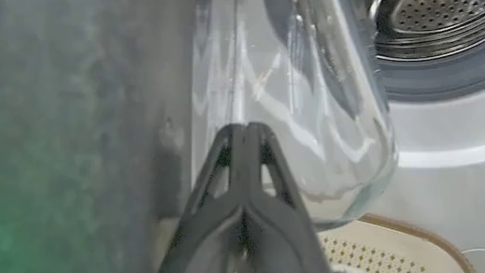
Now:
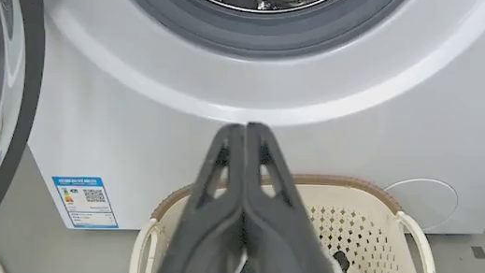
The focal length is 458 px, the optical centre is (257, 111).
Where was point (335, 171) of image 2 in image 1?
[414, 221]
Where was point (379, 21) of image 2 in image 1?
out of view
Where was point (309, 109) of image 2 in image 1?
[403, 155]
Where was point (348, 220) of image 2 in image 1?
out of view
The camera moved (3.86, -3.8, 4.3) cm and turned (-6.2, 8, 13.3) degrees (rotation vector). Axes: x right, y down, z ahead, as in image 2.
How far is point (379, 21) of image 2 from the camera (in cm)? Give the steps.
In image 1: out of view, so can't triangulate
Estimated depth ≈ 47.2 cm
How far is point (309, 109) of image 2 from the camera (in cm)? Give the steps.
In image 1: (403, 155)
Lens distortion: small
Without the rotation = (403, 155) rotated by (6.2, -8, -13.3) degrees = (336, 79)
Parallax in y = 79 − 109 = -30 px
Pixels from centre = 79 − 111 = -32 px
Depth = (focal length × move down − pixels from centre × move ahead) / parallax = (458 × (-3.8) − (-32) × 4.3) / (-30) = (-1740.4 − (-137.6)) / (-30) = -1602.8 / (-30) = 53.4 cm
